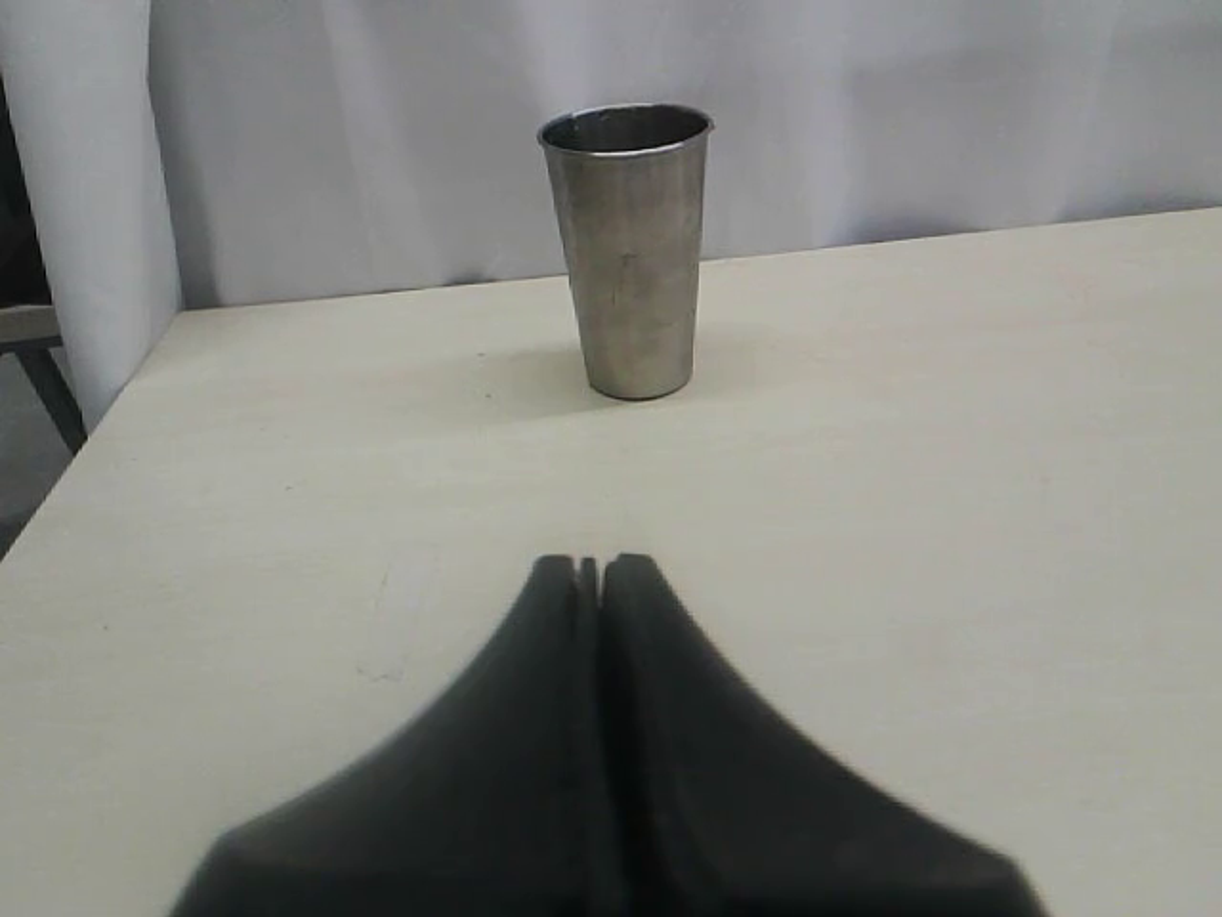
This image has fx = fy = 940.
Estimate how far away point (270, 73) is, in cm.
59.3
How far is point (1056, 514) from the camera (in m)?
0.408
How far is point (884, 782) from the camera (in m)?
0.302
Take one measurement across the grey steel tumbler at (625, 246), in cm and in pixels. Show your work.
True span ≈ 15.8 cm
Edges: (625, 106), (625, 398)
Span in pixels = 398 - 106 = 292 px
